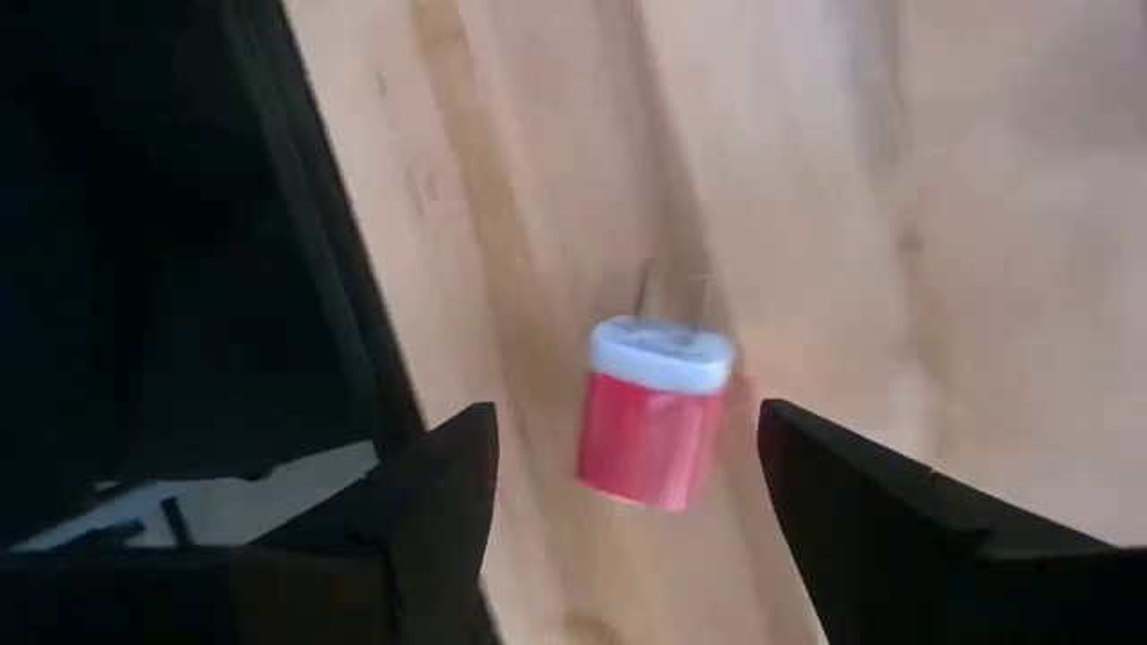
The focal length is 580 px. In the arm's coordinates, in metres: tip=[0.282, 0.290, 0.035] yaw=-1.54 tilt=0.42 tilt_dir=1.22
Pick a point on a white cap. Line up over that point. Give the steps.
White cap: at (660, 355)
Where the gripper would land: (655, 405)
Error right in the picture ≈ 0.000 m
Error up in the picture ≈ 0.010 m
Picture right, in the arm's axes = (cos(yaw), sin(yaw)) = (cos(-1.54), sin(-1.54)) = (0.031, -1.000)
Picture up, in the arm's axes = (-sin(yaw), cos(yaw)) = (1.000, 0.031)
Move = error right · picture right + error up · picture up = 0.000 · (0.031, -1.000) + 0.010 · (1.000, 0.031) = (0.010, 0.000) m
Goal = tip + move = (0.282, 0.290) + (0.010, 0.000) = (0.292, 0.290) m
Distance to move = √(0.010² + 0.000²) = 0.010 m
Lined up before moving (within 0.02 m)? 0.010 < 0.02, so yes
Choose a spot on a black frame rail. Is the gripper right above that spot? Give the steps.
Black frame rail: at (307, 233)
Where the gripper would land: (655, 405)
Error right in the picture ≈ -0.114 m
Error up in the picture ≈ 0.031 m
Picture right, in the arm's axes = (cos(yaw), sin(yaw)) = (cos(-1.54), sin(-1.54)) = (0.031, -1.000)
Picture up, in the arm's axes = (-sin(yaw), cos(yaw)) = (1.000, 0.031)
Move = error right · picture right + error up · picture up = -0.114 · (0.031, -1.000) + 0.031 · (1.000, 0.031) = (0.027, 0.115) m
Goal = tip + move = (0.282, 0.290) + (0.027, 0.115) = (0.309, 0.405) m
Distance to move = √(0.027² + 0.115²) = 0.118 m
Lined up (within 0.02 m)? 0.118 ≥ 0.02, so no
